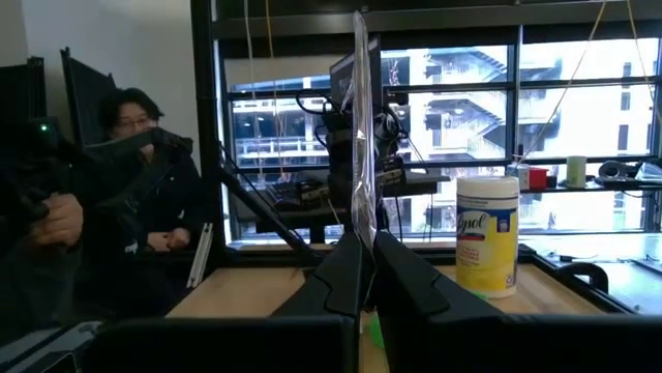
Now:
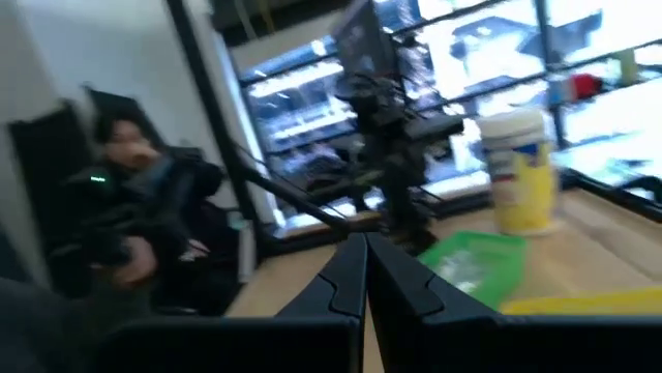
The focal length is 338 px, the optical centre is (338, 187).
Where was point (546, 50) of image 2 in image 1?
[513, 141]
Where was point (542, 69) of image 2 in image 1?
[503, 157]
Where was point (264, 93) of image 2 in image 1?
[245, 111]
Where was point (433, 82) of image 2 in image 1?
[407, 143]
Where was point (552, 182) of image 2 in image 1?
[515, 250]
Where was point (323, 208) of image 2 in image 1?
[288, 229]
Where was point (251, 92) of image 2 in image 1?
[233, 108]
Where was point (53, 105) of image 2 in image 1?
[16, 59]
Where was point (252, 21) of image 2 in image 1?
[253, 41]
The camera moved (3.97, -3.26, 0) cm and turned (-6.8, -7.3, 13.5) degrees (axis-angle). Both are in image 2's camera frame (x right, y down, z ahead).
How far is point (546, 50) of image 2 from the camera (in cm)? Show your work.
Match in image 1: (513, 141)
Lens distortion: small
Corrected for the turn = (513, 141) rotated by (6.8, 7.3, -13.5) degrees = (555, 44)
Parallax in x = 555 − 546 = 9 px, too small to triangulate
Estimated depth ≈ 326.8 cm
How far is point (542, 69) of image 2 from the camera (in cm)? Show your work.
Match in image 1: (503, 157)
Lens distortion: small
Corrected for the turn = (503, 157) rotated by (6.8, 7.3, -13.5) degrees = (547, 65)
Parallax in x = 547 − 542 = 5 px, too small to triangulate
Estimated depth ≈ 332.2 cm
